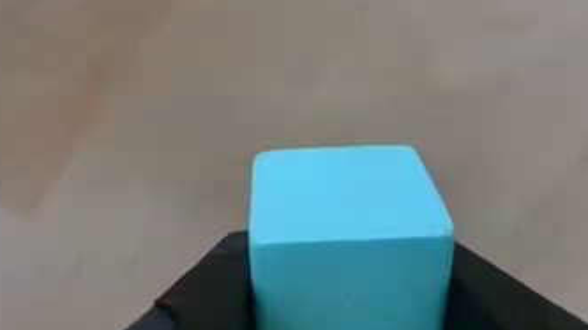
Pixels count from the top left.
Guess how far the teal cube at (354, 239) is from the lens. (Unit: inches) 3 in
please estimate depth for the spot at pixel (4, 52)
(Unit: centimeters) 10 cm
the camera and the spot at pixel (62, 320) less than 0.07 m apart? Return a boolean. false
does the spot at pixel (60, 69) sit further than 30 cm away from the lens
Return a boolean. false
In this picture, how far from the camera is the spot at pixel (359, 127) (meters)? 0.12 m
